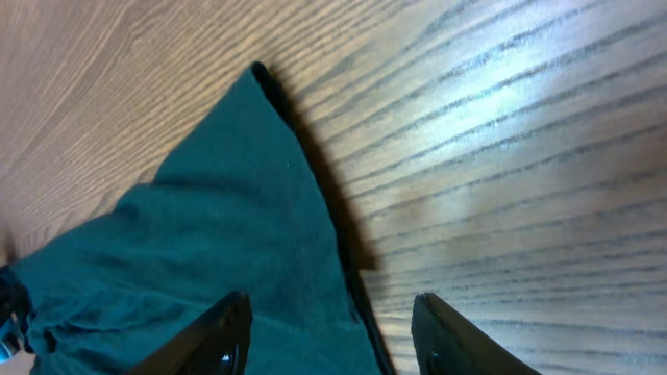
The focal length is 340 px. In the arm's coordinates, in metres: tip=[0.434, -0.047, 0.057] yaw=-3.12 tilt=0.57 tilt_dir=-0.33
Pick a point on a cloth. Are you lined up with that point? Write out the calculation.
Cloth: pixel (221, 229)
Spot straight below the gripper: (407, 236)
Offset right in the image ≈ -0.113 m
Offset up in the image ≈ -0.018 m, after correcting for the viewing angle (in raw pixels, the point is above the landing spot)
Image right, in the arm's axes = (cos(yaw), sin(yaw)) = (cos(-3.12), sin(-3.12)) = (-1.000, -0.022)
Image up, in the arm's axes = (-sin(yaw), cos(yaw)) = (0.022, -1.000)
Move = offset right * image right + offset up * image up = -0.113 * (-1.000, -0.022) + (-0.018) * (0.022, -1.000) = (0.113, 0.020) m
New position = tip + move = (0.434, -0.047) + (0.113, 0.020) = (0.547, -0.027) m
Distance to move = sqrt(0.113^2 + 0.020^2) = 0.115 m
Lined up (within 0.02 m)? 0.115 >= 0.02, so no
